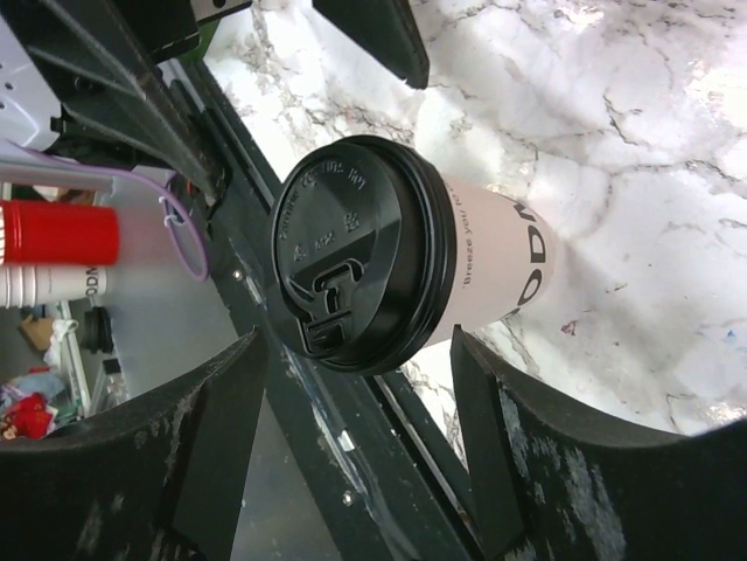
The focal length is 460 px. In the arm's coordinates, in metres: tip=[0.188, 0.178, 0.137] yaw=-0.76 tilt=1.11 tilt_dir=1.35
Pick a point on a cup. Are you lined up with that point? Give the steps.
Cup: at (395, 251)
Spot straight below the gripper: (358, 343)
Offset right in the image ≈ 0.016 m
Offset up in the image ≈ 0.029 m
Image right, in the arm's axes = (cos(yaw), sin(yaw)) = (cos(-0.76), sin(-0.76)) = (0.725, -0.689)
Image up, in the arm's axes = (-sin(yaw), cos(yaw)) = (0.689, 0.725)
Move = offset right · image right + offset up · image up = 0.016 · (0.725, -0.689) + 0.029 · (0.689, 0.725) = (0.032, 0.010) m
New position = tip + move = (0.188, 0.178) + (0.032, 0.010) = (0.220, 0.188) m
Length of the move = √(0.032² + 0.010²) = 0.034 m
Lined up (within 0.02 m)? 0.034 ≥ 0.02, so no
